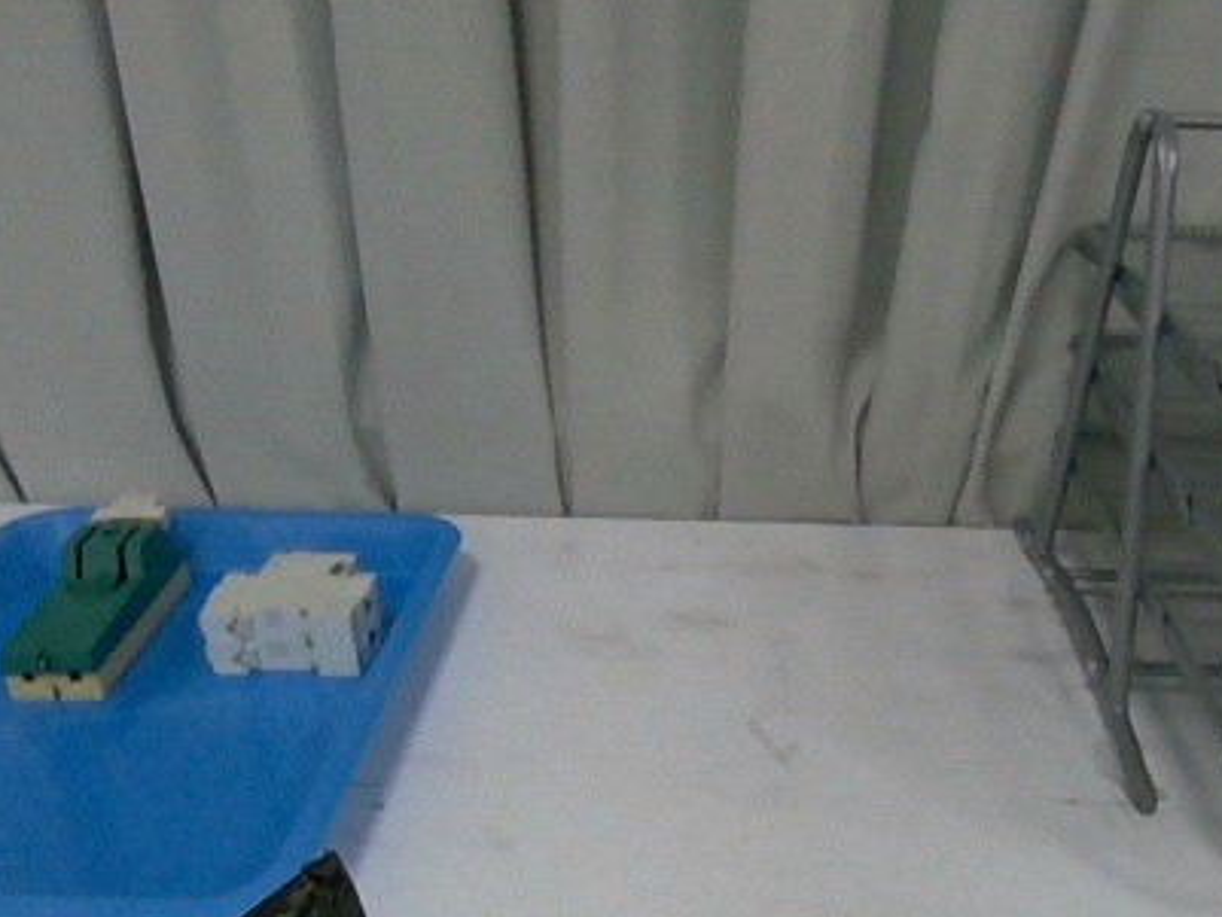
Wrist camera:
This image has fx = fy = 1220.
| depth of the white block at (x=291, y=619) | 61.5 cm |
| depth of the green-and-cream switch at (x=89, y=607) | 63.0 cm |
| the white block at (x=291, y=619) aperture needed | 9.0 cm |
